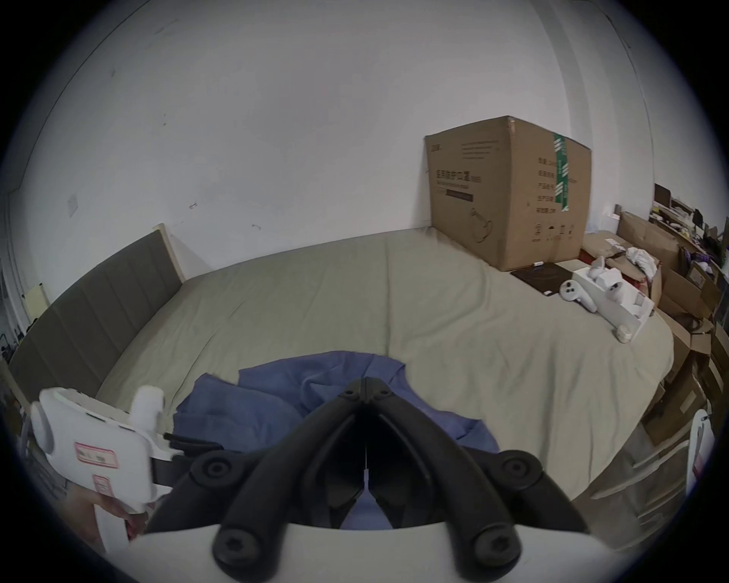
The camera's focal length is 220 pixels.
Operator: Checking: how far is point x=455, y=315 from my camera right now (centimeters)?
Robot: Roughly 46.2 centimeters from the viewpoint.
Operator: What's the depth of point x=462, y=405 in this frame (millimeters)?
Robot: The depth is 280 millimeters.
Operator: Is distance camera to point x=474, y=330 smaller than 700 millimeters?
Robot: Yes
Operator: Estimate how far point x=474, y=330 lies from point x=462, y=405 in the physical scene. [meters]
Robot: approx 0.182 meters
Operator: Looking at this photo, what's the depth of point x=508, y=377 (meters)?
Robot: Somewhere near 0.301 meters.
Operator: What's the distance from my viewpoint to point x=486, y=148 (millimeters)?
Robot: Around 517 millimeters.
